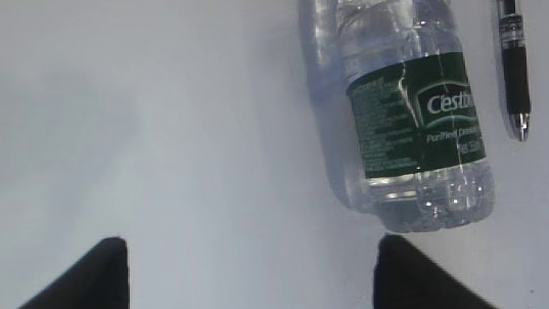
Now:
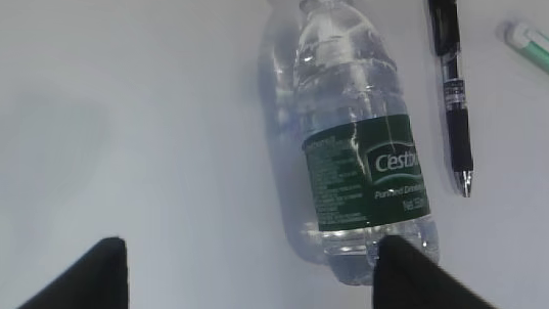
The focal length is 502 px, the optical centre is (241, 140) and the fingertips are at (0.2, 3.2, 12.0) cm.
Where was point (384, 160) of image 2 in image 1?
[437, 101]
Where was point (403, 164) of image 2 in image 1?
[457, 105]
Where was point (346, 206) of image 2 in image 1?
[394, 151]
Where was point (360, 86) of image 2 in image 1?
[409, 24]
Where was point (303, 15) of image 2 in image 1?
out of view
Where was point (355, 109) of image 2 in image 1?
[403, 49]
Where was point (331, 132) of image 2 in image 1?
[379, 73]
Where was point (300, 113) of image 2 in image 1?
[343, 56]
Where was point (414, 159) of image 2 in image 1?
[469, 100]
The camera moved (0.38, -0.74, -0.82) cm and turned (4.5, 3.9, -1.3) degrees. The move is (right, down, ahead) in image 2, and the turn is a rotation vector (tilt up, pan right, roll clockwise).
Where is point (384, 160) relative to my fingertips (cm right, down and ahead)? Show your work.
In image 1: (437, 101)
Lens distortion: small
With the camera's turn undone = (437, 101) rotated by (-4.5, -3.9, 1.3) degrees = (398, 145)
Disparity in y = 145 − 160 = -15 px
Pixels from centre = 145 − 140 = 5 px
Depth = (focal length × move down − pixels from centre × move ahead) ÷ disparity = (502 × (-0.74) − 5 × (-0.82)) ÷ (-15) = (-371.48 − (-4.1)) ÷ (-15) = -367.38 ÷ (-15) = 24.5 cm
Right of the camera = (x − centre x) × depth ÷ focal length = (384 − 241) × 24.5 ÷ 502 = 7.0 cm
Down from the camera = (y − centre y) × depth ÷ focal length = (160 − 140) × 24.5 ÷ 502 = 1.0 cm
Offset = (right, down, depth) − fingertips = (7.0, 1.0, 24.5) − (0.2, 3.2, 12.0) = (6.8, -2.2, 12.5) cm
Between the fingers? no
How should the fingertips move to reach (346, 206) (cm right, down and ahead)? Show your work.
In image 1: (394, 151)
Lens distortion: small
With the camera's turn undone = (394, 151) rotated by (-4.5, -3.9, 1.3) degrees = (357, 193)
Disparity in y = 193 − 206 = -13 px
Pixels from centre = 193 − 140 = 53 px
Depth = (focal length × move down − pixels from centre × move ahead) ÷ disparity = (502 × (-0.74) − 53 × (-0.82)) ÷ (-13) = (-371.48 − (-43.46)) ÷ (-13) = -328.02 ÷ (-13) = 25.2 cm
Right of the camera = (x − centre x) × depth ÷ focal length = (346 − 241) × 25.2 ÷ 502 = 5.3 cm
Down from the camera = (y − centre y) × depth ÷ focal length = (206 − 140) × 25.2 ÷ 502 = 3.3 cm
Offset = (right, down, depth) − fingertips = (5.3, 3.3, 25.2) − (0.2, 3.2, 12.0) = (5.1, 0.1, 13.2) cm
Between the fingers? no
